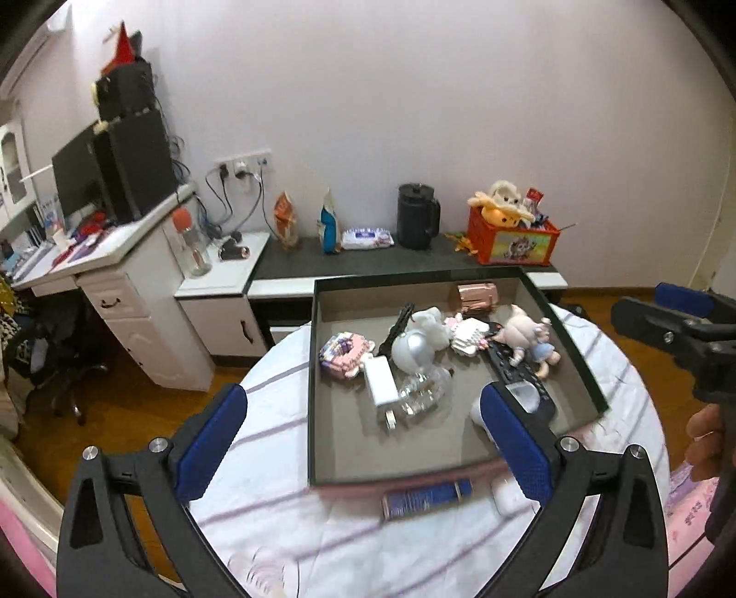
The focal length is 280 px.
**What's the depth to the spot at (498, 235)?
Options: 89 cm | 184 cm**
89 cm

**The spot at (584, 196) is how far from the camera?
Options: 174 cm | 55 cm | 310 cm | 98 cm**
98 cm

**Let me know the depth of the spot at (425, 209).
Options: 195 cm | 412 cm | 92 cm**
92 cm

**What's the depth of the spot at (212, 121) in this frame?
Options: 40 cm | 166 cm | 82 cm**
82 cm

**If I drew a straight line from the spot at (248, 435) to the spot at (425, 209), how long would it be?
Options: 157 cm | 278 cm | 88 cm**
88 cm

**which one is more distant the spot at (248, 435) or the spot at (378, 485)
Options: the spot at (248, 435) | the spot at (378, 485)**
the spot at (248, 435)

